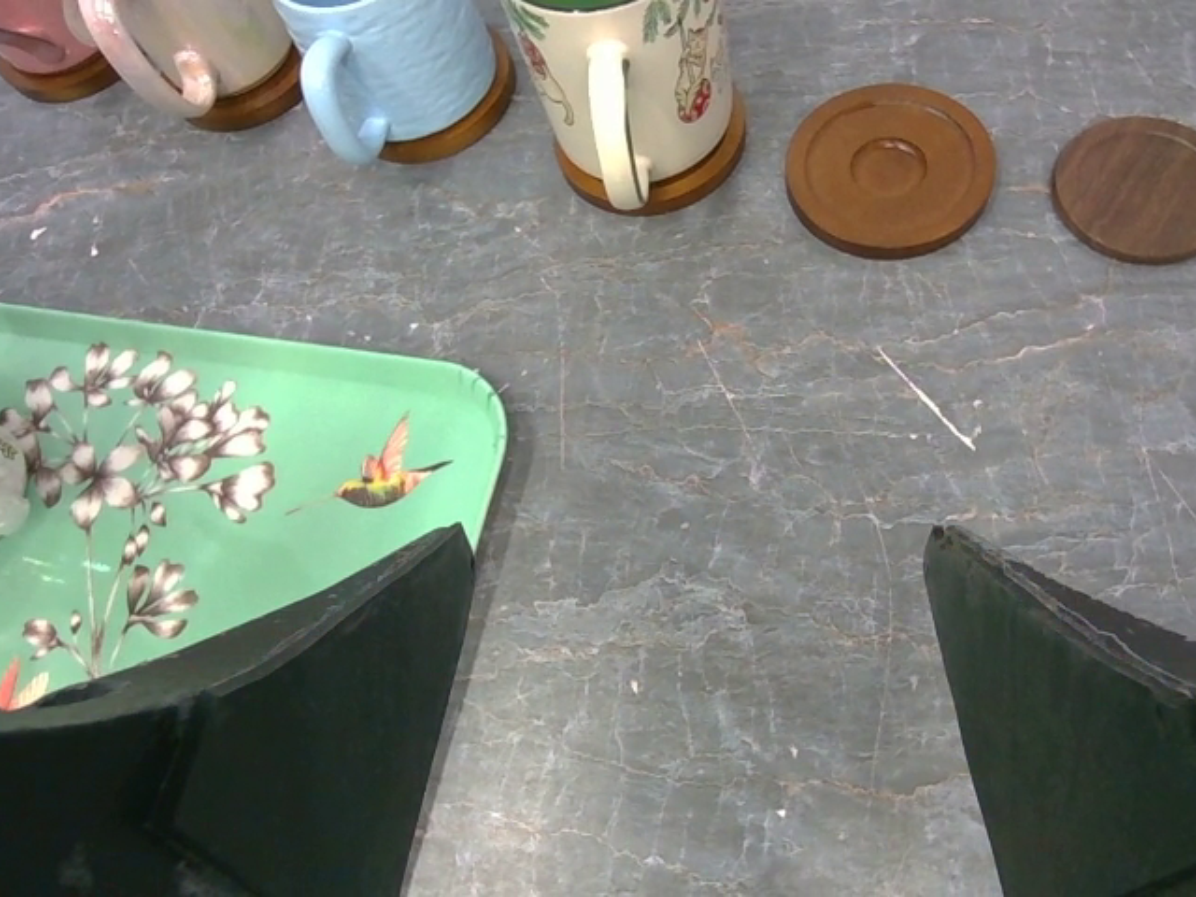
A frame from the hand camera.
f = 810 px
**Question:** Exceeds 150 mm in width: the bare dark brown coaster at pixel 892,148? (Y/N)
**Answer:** N

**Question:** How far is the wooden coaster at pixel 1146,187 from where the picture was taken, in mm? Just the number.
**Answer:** 407

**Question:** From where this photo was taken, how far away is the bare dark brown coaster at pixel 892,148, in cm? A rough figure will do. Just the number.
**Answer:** 43

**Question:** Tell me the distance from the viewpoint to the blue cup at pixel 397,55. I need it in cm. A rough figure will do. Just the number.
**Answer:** 42

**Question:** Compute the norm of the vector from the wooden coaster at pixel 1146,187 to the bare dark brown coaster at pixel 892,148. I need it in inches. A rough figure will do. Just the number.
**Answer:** 5

